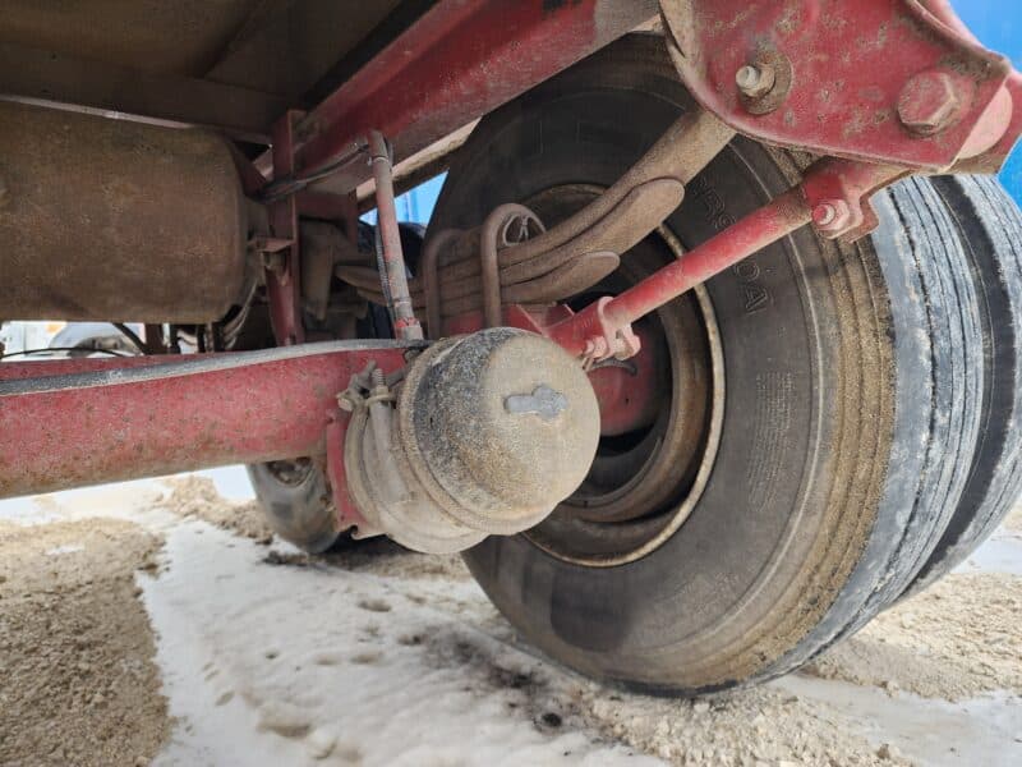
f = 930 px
the metal rod at (685, 271) compared to the wheel rim at (659, 453), nearer - The metal rod.
